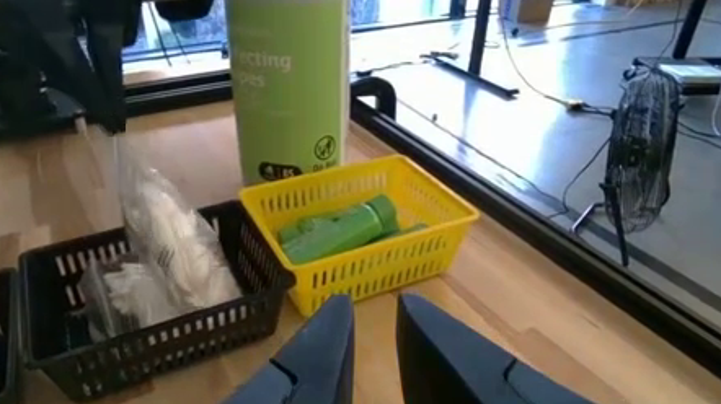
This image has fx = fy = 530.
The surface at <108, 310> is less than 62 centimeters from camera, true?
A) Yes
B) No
A
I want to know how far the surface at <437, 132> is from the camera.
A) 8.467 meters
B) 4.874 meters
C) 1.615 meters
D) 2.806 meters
D
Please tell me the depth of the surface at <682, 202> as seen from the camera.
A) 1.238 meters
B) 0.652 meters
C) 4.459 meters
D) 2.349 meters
D
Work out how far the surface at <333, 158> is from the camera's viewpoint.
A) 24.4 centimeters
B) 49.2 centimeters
B
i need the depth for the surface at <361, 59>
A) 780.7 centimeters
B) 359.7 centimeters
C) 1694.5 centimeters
B
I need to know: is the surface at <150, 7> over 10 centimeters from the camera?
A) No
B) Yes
B
